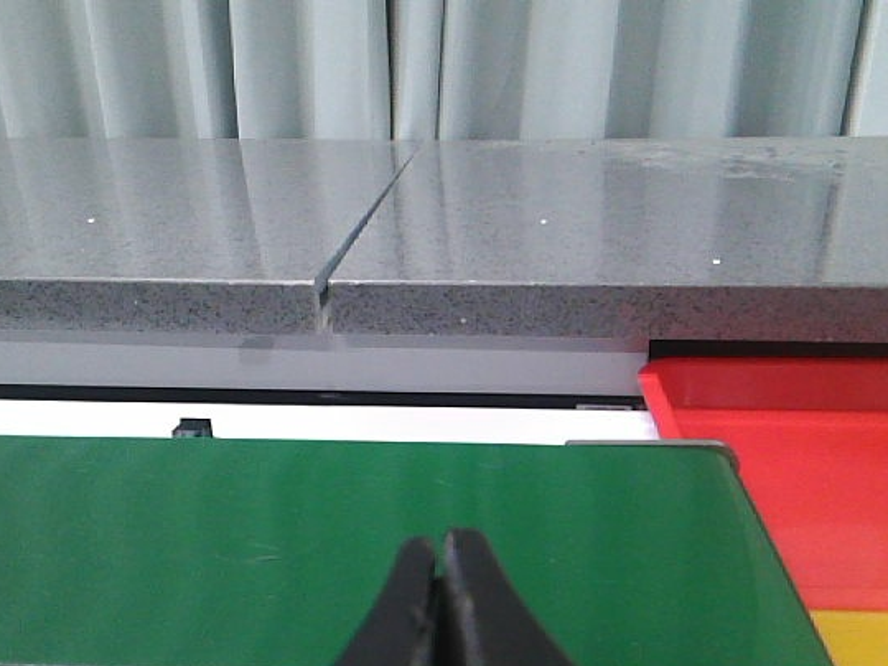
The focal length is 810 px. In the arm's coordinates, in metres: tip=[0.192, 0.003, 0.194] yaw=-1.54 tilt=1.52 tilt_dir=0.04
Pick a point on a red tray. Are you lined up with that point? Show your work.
Red tray: pixel (850, 478)
Spot straight below the gripper: below the picture
Gap right in the picture ≈ 0.233 m
Gap up in the picture ≈ 0.332 m
Picture right, in the arm's axes = (cos(yaw), sin(yaw)) = (cos(-1.54), sin(-1.54)) = (0.031, -1.000)
Picture up, in the arm's axes = (-sin(yaw), cos(yaw)) = (1.000, 0.031)
Move = gap right × picture right + gap up × picture up = 0.233 × (0.031, -1.000) + 0.332 × (1.000, 0.031) = (0.339, -0.223) m
Goal = tip + move = (0.192, 0.003) + (0.339, -0.223) = (0.531, -0.220) m
Distance to move = √(0.339² + (-0.223)²) = 0.406 m
Lined up (within 0.02 m)? 0.406 ≥ 0.02, so no
